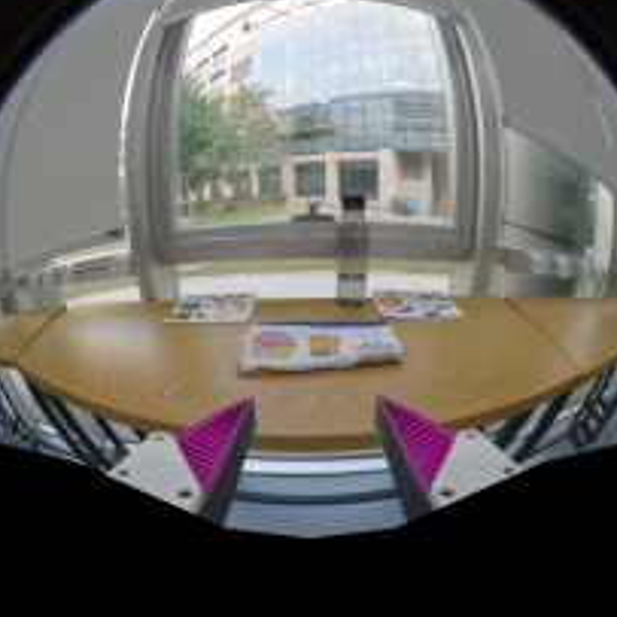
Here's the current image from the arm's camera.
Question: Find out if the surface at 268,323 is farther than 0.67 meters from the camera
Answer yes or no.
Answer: no

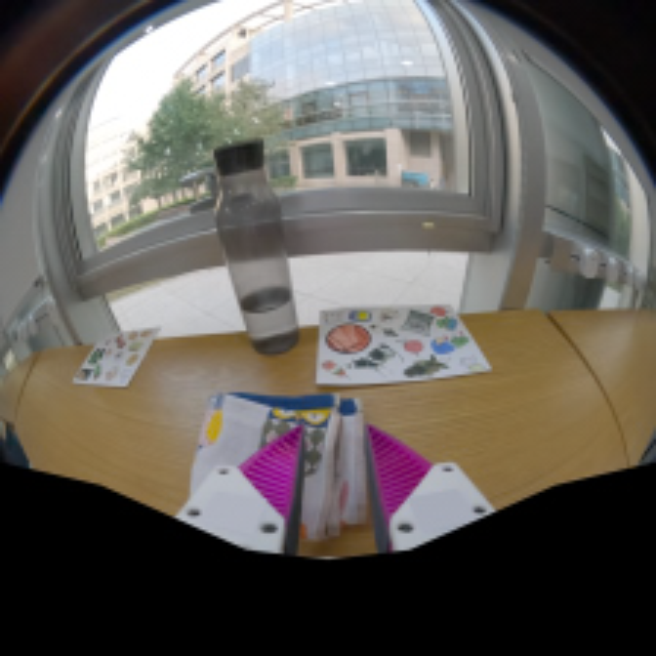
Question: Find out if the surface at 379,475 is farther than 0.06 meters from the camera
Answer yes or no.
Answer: yes

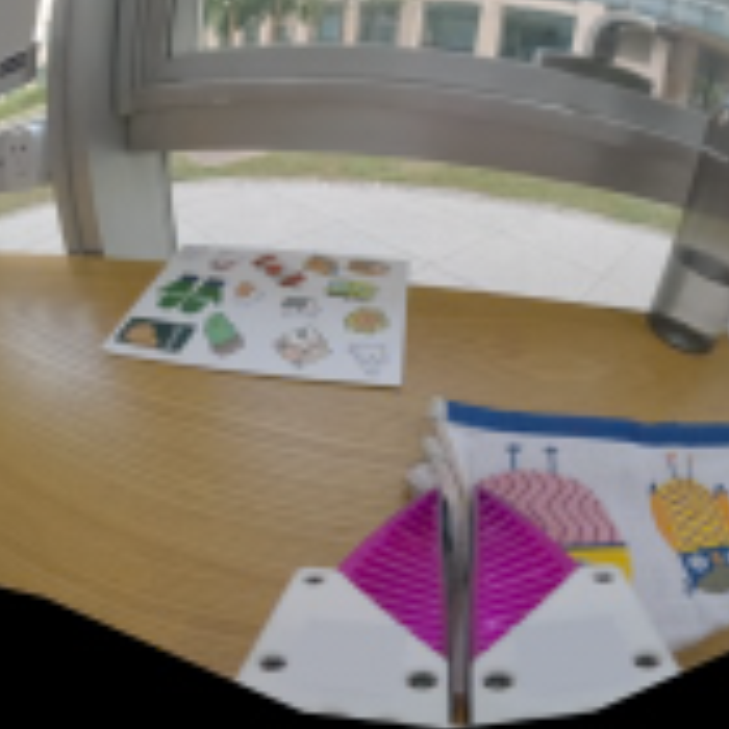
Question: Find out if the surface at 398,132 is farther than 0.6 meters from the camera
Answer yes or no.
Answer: no

